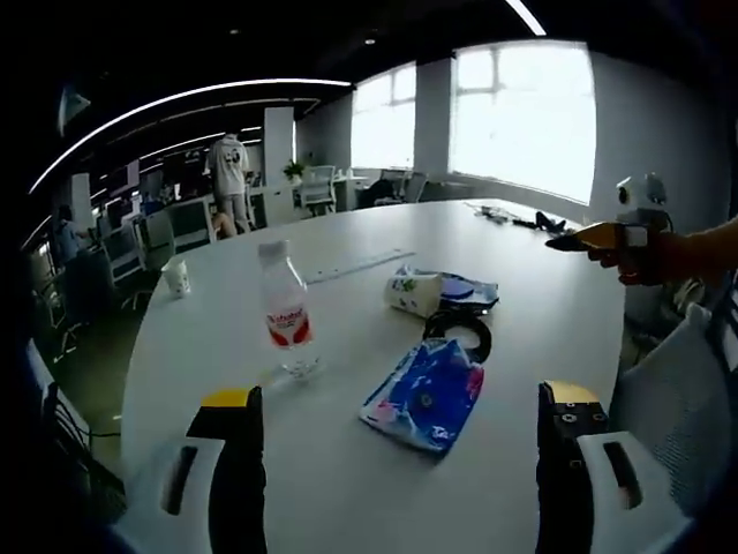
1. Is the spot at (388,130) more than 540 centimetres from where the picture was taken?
no
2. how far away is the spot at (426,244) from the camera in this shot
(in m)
0.739 metres
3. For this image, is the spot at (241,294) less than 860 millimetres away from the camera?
yes
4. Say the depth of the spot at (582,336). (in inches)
13.5 inches
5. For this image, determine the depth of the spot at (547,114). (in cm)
157.9 centimetres
